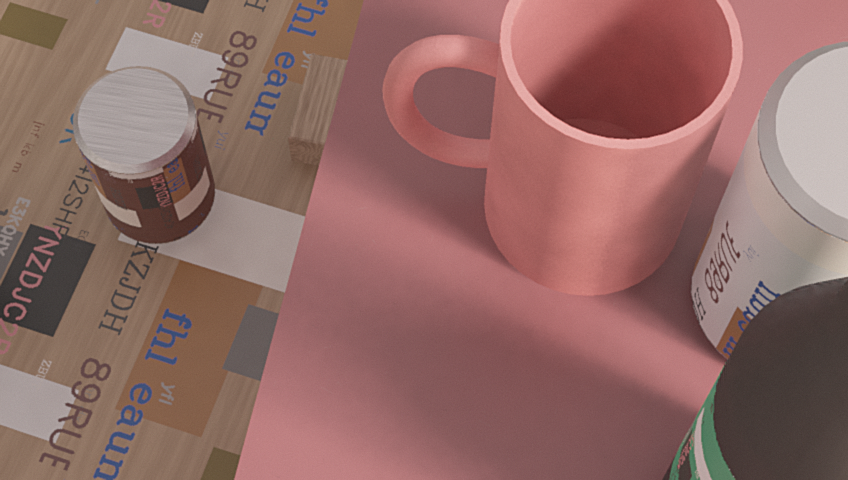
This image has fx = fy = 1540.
Depth to the mug, please.
[A] 542mm [B] 325mm

[A]

30mm wide hole, the can @ (145, 153) pass or not
[A] No [B] Yes

[A]

What's the depth of the can @ (145, 153) in this frame?
[A] 913mm [B] 451mm [C] 317mm [D] 641mm

[A]

